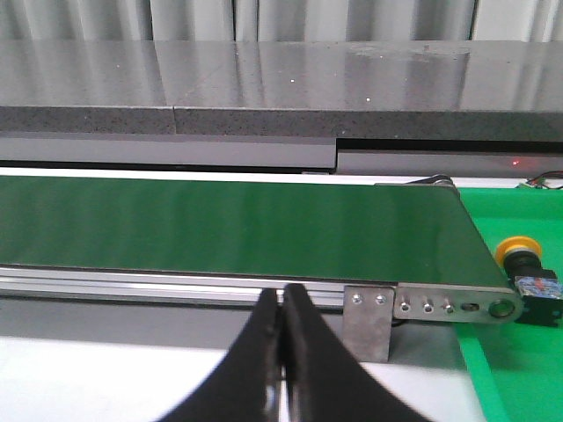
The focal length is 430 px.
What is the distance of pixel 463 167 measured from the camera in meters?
0.60

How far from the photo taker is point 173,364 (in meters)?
0.32

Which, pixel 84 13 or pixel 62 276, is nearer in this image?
pixel 62 276

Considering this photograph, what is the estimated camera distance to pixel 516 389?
0.29 metres

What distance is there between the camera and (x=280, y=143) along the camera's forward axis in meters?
0.60

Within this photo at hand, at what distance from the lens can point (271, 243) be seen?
334 millimetres

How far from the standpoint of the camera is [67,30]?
4.000 ft

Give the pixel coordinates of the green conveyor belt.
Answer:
(230, 229)

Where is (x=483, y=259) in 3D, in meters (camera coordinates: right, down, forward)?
(0.146, 0.042, 0.311)

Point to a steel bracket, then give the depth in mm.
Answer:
(369, 330), 306 mm

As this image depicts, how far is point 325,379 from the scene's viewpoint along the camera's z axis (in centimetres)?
7.2

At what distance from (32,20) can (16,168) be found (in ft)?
2.52

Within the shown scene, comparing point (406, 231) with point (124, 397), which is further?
point (406, 231)

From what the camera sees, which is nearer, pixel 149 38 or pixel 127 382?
pixel 127 382

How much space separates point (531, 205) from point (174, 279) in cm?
39.8

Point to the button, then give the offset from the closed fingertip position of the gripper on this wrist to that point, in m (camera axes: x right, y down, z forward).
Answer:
(523, 265), offset (0.203, 0.022, 0.251)

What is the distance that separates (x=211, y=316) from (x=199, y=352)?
4.0 centimetres

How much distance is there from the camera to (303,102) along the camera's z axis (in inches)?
23.29

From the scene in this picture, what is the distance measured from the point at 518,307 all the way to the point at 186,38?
3.744 ft

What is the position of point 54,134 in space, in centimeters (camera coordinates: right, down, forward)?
(-32.1, -9.6, 62.6)
